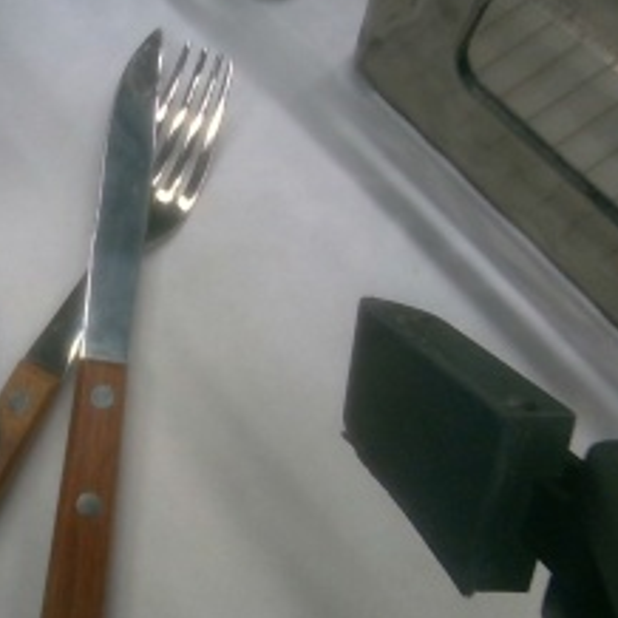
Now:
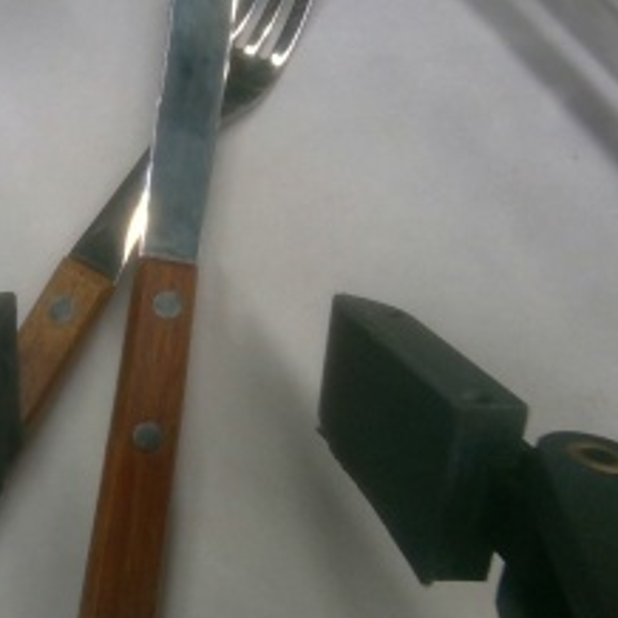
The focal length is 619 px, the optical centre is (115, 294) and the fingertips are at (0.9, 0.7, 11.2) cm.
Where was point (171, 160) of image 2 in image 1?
[104, 280]
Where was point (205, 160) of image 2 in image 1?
[132, 279]
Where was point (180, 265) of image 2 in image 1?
[112, 364]
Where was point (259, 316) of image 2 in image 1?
[178, 407]
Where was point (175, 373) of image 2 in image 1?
[110, 453]
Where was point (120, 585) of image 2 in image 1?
out of view
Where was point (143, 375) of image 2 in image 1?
[84, 454]
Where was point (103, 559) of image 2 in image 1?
[53, 612]
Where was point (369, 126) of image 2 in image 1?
[261, 249]
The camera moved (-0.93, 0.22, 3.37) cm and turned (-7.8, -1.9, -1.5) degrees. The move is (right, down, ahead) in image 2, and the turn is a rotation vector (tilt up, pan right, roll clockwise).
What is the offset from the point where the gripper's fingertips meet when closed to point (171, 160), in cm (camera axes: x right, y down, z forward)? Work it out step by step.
Same point in image 1: (104, 280)
Lens distortion: small
With the camera's turn undone = (104, 280) rotated by (7.8, 1.9, 1.5) degrees = (126, 195)
Parallax in x = 126 - 171 = -45 px
Pixels from centre = 126 - 115 = 11 px
Depth = (focal length * move right - pixels from centre * move ahead) / parallax = (619 * (-0.93) - 11 * 3.37) / (-45) = (-575.67 - 37.07) / (-45) = -612.74 / (-45) = 13.6 cm
Right of the camera = (x - centre x) * depth / focal length = (171 - 115) * 13.6 / 619 = 1.2 cm
Down from the camera = (y - centre y) * depth / focal length = (160 - 294) * 13.6 / 619 = -2.9 cm
From the fingertips = (right, down, depth) - fingertips = (1.2, -2.9, 13.6) - (0.9, 0.7, 11.2) = (0.3, -3.6, 2.4) cm
Would closing now pinch that exact spot? no
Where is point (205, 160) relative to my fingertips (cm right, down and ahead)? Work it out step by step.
Same point in image 1: (132, 279)
Lens distortion: small
With the camera's turn undone = (132, 279) rotated by (7.8, 1.9, 1.5) degrees = (154, 195)
Parallax in x = 154 - 205 = -51 px
Pixels from centre = 154 - 115 = 39 px
Depth = (focal length * move right - pixels from centre * move ahead) / parallax = (619 * (-0.93) - 39 * 3.37) / (-51) = (-575.67 - 131.43) / (-51) = -707.1 / (-51) = 13.9 cm
Right of the camera = (x - centre x) * depth / focal length = (205 - 115) * 13.9 / 619 = 2.0 cm
Down from the camera = (y - centre y) * depth / focal length = (160 - 294) * 13.9 / 619 = -3.0 cm
From the fingertips = (right, down, depth) - fingertips = (2.0, -3.0, 13.9) - (0.9, 0.7, 11.2) = (1.1, -3.7, 2.7) cm
Would closing now pinch that exact spot? no
